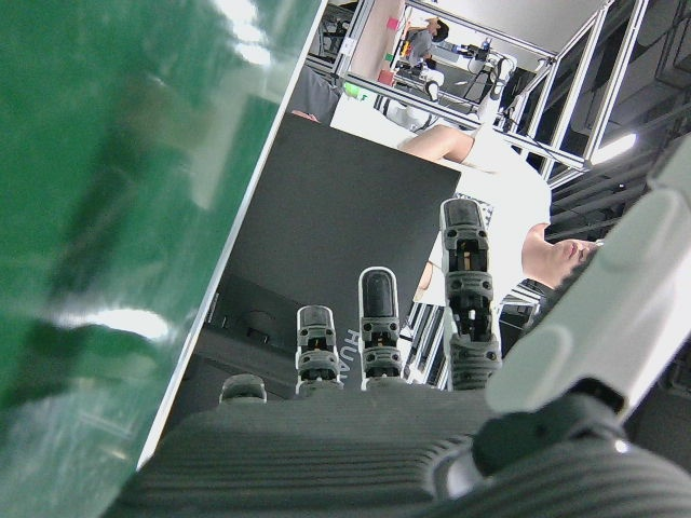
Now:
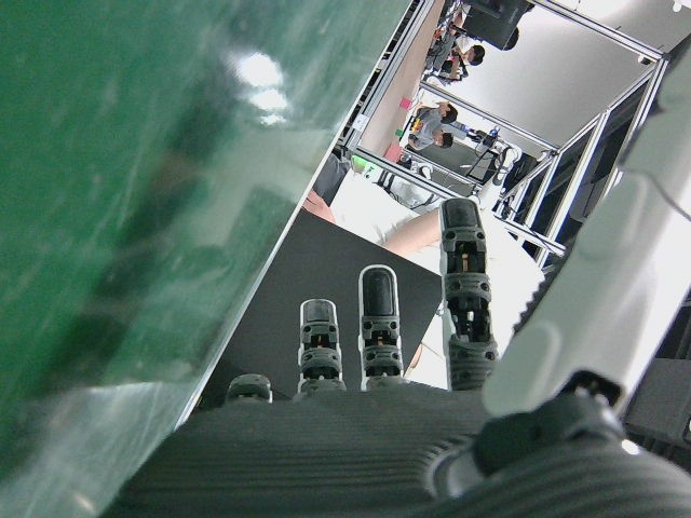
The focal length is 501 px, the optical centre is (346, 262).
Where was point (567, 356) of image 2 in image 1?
moved
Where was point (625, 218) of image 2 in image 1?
moved
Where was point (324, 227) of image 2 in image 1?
[327, 134]
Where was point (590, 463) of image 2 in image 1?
on the gripper
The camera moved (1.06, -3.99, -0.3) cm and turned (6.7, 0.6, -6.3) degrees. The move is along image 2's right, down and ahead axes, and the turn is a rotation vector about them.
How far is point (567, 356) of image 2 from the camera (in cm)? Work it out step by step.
Same point in image 1: it moved, so can't triangulate
Depth by eye ≈ 7.0 cm
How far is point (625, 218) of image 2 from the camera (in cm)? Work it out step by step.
Same point in image 1: it moved, so can't triangulate
Depth by eye ≈ 7.1 cm
